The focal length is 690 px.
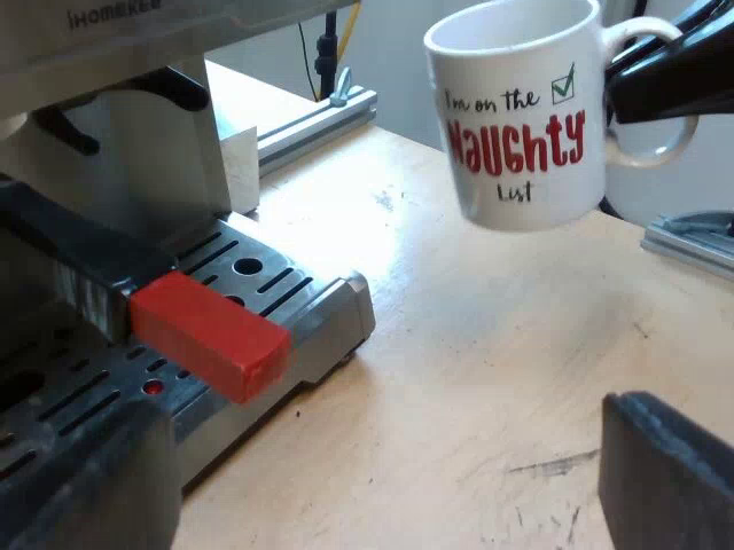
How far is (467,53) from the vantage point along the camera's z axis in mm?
297

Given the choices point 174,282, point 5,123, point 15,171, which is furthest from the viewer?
point 15,171

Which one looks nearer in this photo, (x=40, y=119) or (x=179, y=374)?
(x=40, y=119)

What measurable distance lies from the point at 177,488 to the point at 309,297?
306 mm

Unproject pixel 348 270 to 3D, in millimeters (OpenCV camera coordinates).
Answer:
(-18, -14, 457)

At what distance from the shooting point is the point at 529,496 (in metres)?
0.39

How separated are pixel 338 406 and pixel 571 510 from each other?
14.8 centimetres

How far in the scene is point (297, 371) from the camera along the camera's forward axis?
0.41 m

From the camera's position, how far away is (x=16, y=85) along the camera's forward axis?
0.709ft

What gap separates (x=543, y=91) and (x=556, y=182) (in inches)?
1.83

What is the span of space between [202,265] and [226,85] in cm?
44.2

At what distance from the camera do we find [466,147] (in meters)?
0.33

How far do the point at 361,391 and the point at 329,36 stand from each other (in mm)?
827

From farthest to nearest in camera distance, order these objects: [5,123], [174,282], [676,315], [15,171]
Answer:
[676,315], [15,171], [5,123], [174,282]

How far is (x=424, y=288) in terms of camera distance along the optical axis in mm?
541

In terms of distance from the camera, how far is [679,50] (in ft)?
0.95

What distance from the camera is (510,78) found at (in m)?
0.30

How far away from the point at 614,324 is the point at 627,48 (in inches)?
10.06

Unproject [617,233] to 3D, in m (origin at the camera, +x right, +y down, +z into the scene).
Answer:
(0.218, -0.054, 0.631)

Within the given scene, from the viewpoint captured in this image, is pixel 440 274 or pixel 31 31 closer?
pixel 31 31

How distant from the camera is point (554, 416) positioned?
1.454ft

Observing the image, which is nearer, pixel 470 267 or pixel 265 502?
pixel 265 502

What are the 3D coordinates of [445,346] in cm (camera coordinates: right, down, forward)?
(4.9, 3.8, 48.8)
